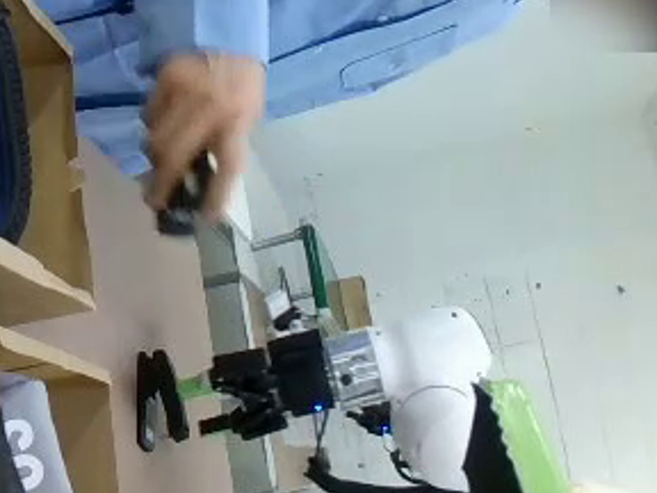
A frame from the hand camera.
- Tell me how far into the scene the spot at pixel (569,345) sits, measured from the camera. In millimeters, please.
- 3899 mm or so.
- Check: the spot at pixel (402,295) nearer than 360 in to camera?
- Yes
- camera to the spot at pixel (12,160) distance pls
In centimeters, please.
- Depth: 56.6 cm.
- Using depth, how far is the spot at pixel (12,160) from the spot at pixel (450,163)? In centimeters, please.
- Roughly 384.9 cm.
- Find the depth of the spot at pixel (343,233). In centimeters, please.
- It's roughly 421.7 cm from the lens.
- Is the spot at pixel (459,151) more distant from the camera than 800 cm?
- No
